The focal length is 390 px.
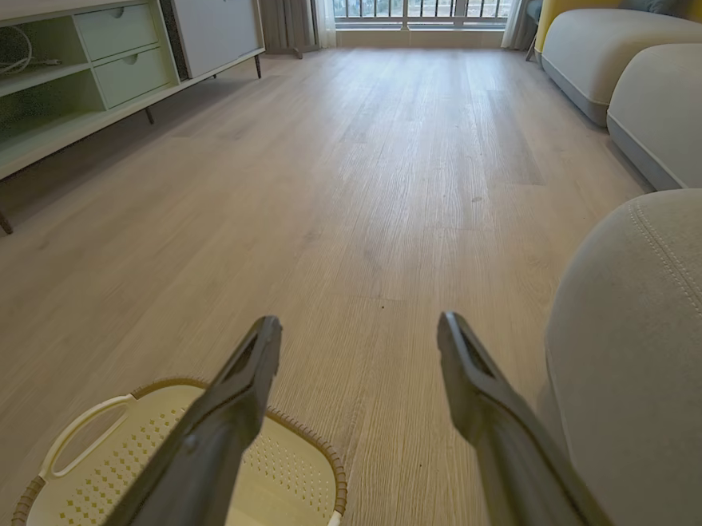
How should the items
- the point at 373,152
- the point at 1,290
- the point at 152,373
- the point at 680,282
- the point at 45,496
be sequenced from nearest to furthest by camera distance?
the point at 680,282
the point at 45,496
the point at 152,373
the point at 1,290
the point at 373,152

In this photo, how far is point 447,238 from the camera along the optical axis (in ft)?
3.369

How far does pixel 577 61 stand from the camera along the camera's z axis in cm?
175.6

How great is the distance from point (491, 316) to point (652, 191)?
81.1 cm

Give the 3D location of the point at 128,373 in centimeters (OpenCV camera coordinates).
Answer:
(-40.1, 20.1, 71.6)

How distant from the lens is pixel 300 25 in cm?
317.5

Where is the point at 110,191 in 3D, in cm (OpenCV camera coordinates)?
(-80.8, -24.1, 133.6)

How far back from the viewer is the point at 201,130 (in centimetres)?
180.4

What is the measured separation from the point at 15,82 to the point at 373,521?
142.3cm

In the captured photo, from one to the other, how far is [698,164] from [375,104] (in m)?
1.438

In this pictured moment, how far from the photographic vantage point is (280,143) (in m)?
1.630

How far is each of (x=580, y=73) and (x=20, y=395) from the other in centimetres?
217.3

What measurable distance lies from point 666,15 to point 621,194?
1.342 meters

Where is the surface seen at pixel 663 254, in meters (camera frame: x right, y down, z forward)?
(0.289, -0.008, 0.359)

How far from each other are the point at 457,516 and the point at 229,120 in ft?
6.155

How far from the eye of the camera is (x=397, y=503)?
522 mm

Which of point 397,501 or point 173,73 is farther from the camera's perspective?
point 173,73

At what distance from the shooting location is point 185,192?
51.25 inches

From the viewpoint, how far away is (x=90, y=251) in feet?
3.442

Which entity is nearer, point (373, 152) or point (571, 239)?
point (571, 239)

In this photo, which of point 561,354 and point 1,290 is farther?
point 1,290

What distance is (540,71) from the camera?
2500 mm

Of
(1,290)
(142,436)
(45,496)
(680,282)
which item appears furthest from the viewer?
(1,290)
